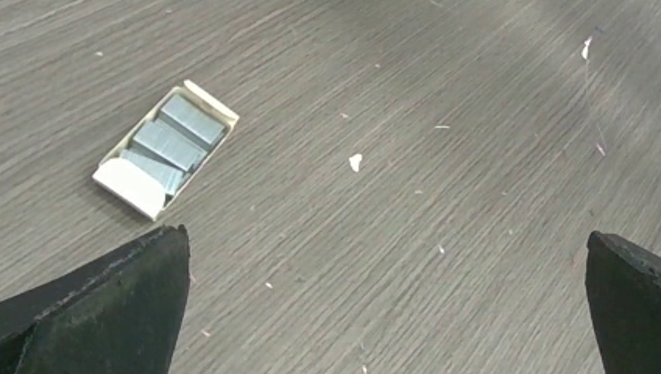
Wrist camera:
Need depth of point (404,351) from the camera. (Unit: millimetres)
310
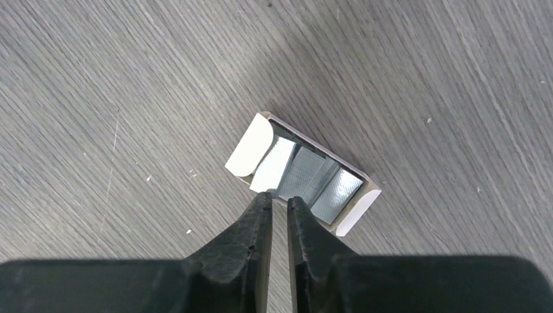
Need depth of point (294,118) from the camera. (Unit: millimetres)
159
